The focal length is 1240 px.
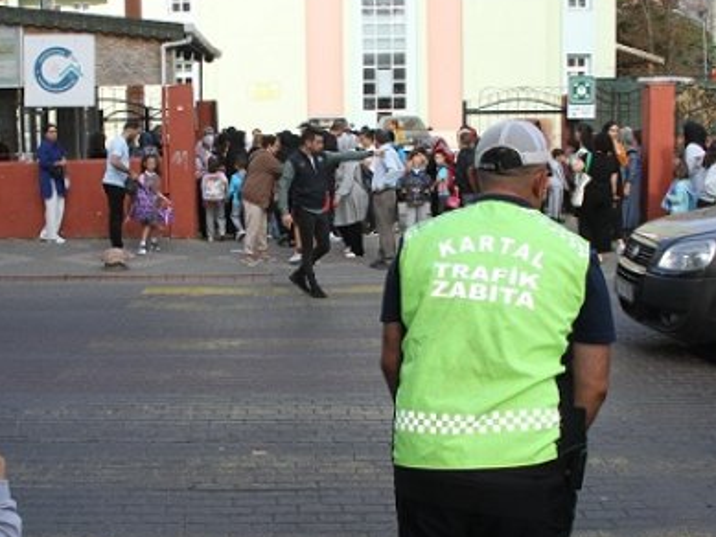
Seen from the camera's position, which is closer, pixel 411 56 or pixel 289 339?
pixel 289 339

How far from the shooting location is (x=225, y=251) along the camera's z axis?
59.6 ft

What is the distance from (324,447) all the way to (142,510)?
4.87ft

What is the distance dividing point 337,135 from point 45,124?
576 centimetres

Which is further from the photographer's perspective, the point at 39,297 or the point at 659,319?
the point at 39,297

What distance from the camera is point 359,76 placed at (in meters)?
46.1

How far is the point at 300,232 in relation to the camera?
1399 centimetres

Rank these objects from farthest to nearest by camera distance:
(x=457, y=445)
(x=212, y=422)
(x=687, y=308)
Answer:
1. (x=687, y=308)
2. (x=212, y=422)
3. (x=457, y=445)

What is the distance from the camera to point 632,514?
20.2ft

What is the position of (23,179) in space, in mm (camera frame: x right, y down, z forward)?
(-5277, -1407, 19254)

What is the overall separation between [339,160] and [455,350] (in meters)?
12.3

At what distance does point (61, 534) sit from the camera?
579 cm

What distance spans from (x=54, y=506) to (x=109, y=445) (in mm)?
1177

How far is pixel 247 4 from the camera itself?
45.1 metres

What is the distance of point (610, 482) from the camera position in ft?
22.0

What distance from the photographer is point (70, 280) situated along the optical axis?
51.5 ft

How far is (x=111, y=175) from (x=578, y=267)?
14603 mm

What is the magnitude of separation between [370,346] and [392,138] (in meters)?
10.2

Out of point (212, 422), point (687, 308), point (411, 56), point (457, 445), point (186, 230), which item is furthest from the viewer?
point (411, 56)

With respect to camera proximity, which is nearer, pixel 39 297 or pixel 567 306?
pixel 567 306

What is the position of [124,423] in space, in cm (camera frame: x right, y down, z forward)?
(-151, 100, 793)

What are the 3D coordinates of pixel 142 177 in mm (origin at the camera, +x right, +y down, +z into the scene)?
(-3078, -1303, 17559)

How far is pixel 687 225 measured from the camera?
1053cm
